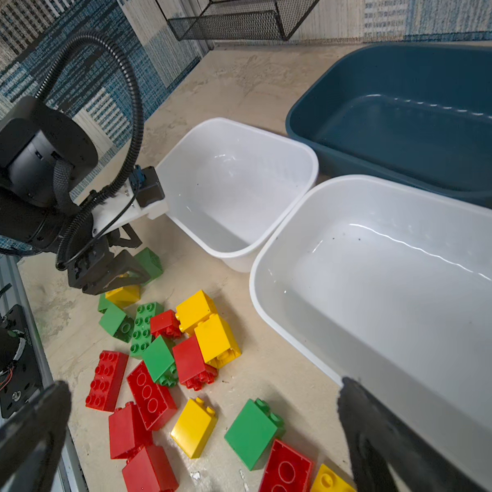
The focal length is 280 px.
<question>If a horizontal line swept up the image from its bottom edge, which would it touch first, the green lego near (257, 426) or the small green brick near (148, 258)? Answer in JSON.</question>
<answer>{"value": "the green lego"}</answer>
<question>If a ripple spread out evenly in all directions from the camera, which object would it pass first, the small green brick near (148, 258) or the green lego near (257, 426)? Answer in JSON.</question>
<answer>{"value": "the green lego"}</answer>
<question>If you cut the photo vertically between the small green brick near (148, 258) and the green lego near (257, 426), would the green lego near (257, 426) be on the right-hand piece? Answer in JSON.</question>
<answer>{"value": "yes"}</answer>
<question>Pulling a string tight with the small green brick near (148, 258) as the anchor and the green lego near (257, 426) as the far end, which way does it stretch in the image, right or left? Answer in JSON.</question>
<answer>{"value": "right"}</answer>
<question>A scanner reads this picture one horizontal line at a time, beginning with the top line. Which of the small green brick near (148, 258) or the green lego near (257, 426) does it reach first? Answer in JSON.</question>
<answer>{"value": "the small green brick"}</answer>
